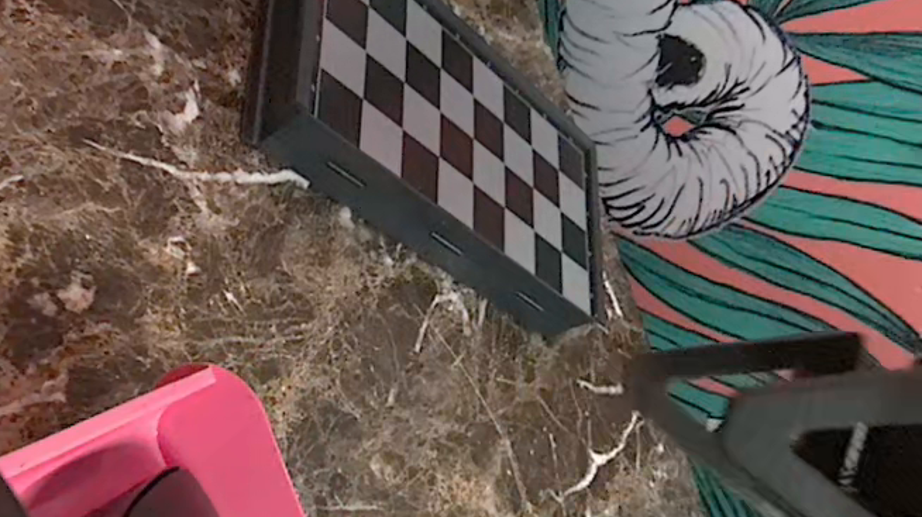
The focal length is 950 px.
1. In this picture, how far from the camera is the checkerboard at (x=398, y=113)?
0.470 m from the camera.
